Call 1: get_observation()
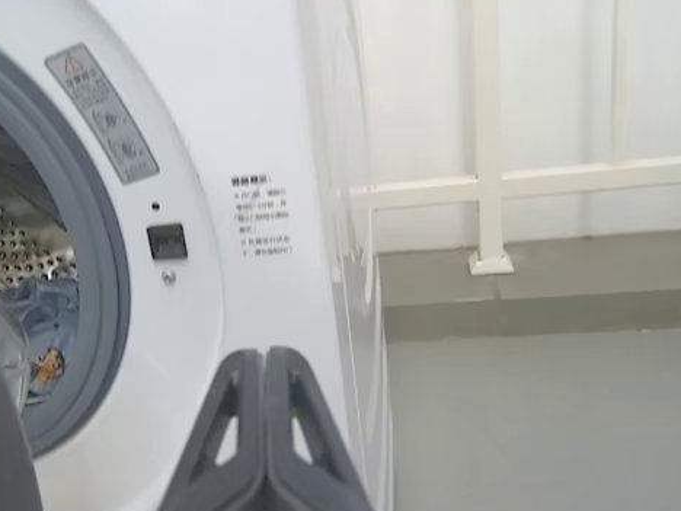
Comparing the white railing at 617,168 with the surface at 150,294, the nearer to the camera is the surface at 150,294.
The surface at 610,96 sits 1.153 m from the camera.
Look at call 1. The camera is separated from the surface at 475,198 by 1.166 m.
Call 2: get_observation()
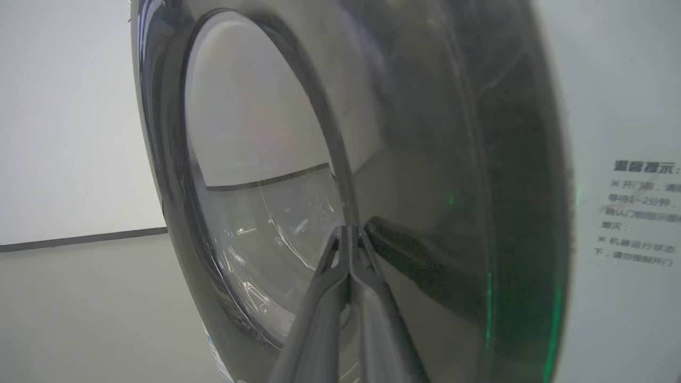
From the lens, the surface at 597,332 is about 0.110 m away.
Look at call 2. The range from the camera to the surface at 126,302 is 0.855 m.
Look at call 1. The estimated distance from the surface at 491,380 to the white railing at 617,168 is 0.376 m.
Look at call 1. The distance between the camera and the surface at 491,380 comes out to 1.078 m.
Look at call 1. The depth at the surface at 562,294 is 1.158 m.
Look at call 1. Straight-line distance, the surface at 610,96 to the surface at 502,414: 0.519 m.
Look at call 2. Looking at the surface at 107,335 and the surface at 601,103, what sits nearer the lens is the surface at 601,103.
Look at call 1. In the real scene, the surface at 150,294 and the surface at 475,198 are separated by 0.821 m, point to point.
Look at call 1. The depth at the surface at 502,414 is 0.998 m.
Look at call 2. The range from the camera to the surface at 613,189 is 0.097 m.
